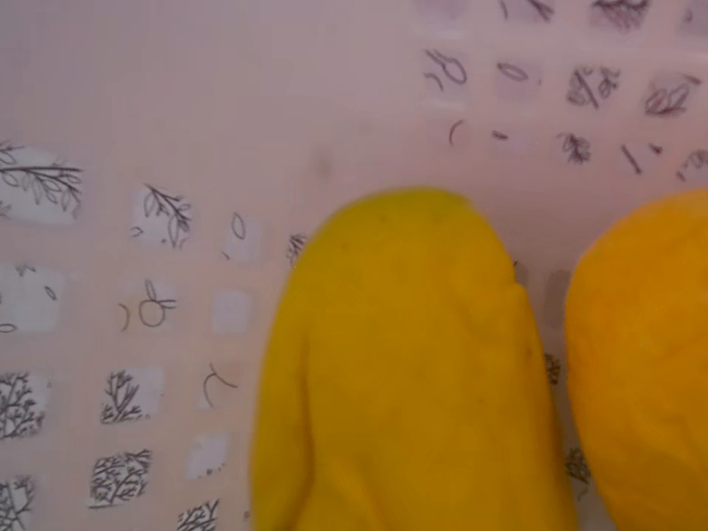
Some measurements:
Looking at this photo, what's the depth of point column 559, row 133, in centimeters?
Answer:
7.6 centimeters
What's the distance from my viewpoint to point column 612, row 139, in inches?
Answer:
2.9 inches
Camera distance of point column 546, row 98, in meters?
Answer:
0.073 meters
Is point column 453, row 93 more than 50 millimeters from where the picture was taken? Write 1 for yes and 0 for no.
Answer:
1
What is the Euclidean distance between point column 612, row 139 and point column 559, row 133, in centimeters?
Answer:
0.9 centimeters
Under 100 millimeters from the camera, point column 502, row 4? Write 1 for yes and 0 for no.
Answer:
1
